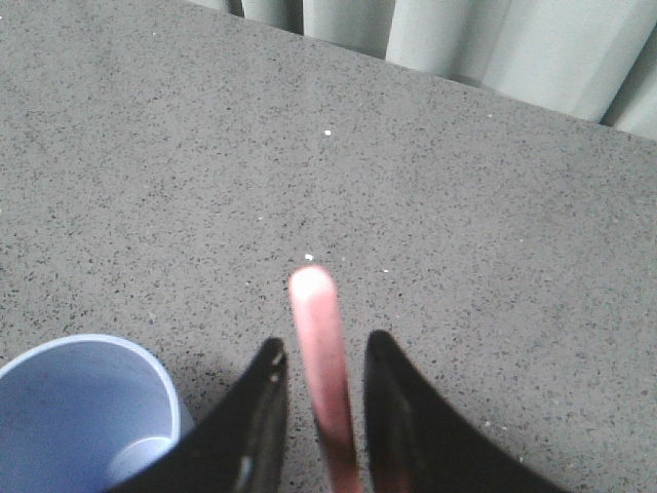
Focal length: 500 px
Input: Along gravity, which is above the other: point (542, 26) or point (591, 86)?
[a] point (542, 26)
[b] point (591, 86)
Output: a
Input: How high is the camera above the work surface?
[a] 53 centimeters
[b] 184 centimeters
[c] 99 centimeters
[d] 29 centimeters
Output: d
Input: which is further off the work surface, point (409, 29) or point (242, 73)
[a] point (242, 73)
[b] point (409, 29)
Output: b
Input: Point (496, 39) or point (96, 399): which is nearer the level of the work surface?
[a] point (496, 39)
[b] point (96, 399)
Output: a
